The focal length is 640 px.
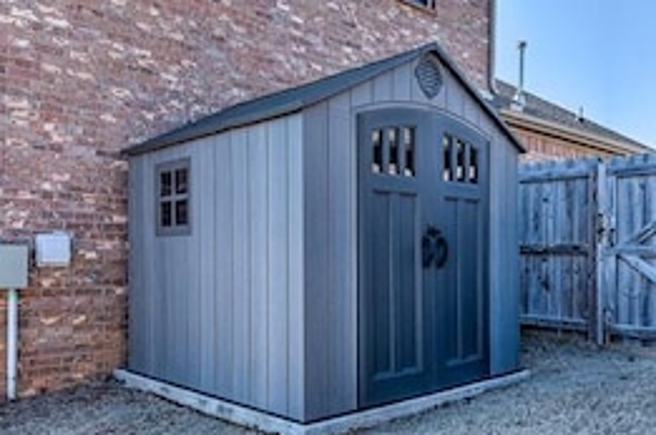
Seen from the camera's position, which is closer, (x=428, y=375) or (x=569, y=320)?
(x=428, y=375)

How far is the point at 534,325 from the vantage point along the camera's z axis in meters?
7.89

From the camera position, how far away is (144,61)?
615 cm

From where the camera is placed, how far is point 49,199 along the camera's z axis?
5471mm

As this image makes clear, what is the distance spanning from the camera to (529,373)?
595cm

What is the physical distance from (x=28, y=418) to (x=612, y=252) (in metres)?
6.08

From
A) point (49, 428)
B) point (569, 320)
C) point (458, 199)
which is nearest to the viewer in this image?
point (49, 428)

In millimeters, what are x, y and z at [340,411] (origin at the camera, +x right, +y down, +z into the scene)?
(83, 1339, 4336)

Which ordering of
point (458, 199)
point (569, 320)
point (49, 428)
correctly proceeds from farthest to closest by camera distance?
point (569, 320)
point (458, 199)
point (49, 428)

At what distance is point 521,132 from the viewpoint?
1202cm

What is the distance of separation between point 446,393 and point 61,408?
304 centimetres

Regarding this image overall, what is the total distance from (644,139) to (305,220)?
16583 millimetres

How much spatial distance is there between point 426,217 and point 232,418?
2.11 meters

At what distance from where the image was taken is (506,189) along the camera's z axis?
5919 mm

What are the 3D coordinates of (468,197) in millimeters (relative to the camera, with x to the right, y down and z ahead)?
(1182, -149, 5463)

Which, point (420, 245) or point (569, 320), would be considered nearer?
point (420, 245)

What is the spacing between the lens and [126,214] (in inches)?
232

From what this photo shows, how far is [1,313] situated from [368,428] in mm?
3107

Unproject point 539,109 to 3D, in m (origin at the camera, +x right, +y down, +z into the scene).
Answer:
(4.93, -2.47, 15.34)

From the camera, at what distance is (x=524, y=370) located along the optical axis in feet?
19.7

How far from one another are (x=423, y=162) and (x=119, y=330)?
10.3ft

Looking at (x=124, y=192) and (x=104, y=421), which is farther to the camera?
(x=124, y=192)

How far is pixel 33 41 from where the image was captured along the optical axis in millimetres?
5463
